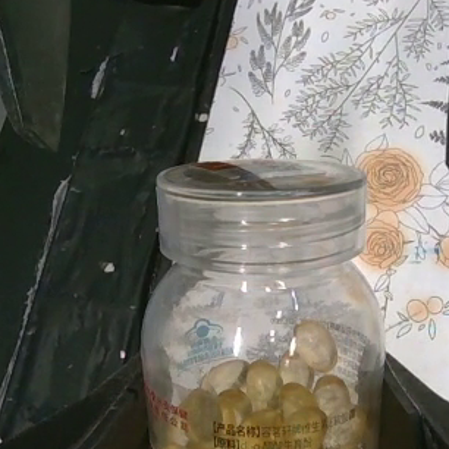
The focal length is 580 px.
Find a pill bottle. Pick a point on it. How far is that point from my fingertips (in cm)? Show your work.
Where the fingertips would meet: at (268, 364), depth: about 14.9 cm
Pill bottle: at (264, 330), depth: about 9.9 cm
Forward = object depth - fingertip depth = 9.9 - 14.9 = -5.0 cm
Right of the fingertips: about 0.0 cm
Down from the fingertips: about -1.2 cm
Straight-line distance = sqrt(forward^2 + right^2 + down^2) = sqrt((-5.0)^2 + 0.0^2 + (-1.2)^2) = 5.1 cm
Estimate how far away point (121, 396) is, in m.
0.11
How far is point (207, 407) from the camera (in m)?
0.10
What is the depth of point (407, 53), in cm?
35.7
